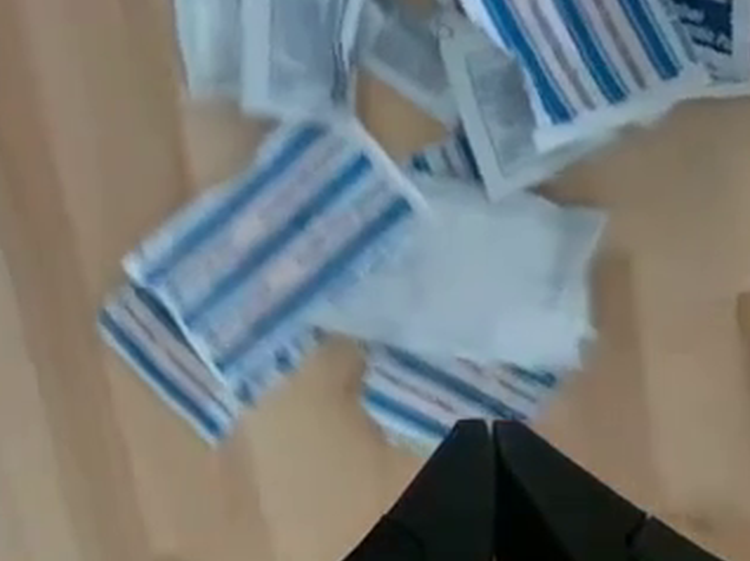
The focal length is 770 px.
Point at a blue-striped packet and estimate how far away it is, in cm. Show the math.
Position in the image: (442, 392)
Edges: (361, 389), (529, 417)
Size in pixels = sqrt((529 - 361)^2 + (417 - 389)^2) = 170 px
Actual size: about 5.5 cm
Depth = focal length * actual size / size in pixels = 770 * 5.5 / 170 = 24.9 cm
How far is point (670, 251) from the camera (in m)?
0.242
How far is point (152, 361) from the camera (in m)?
0.257
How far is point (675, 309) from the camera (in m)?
0.244
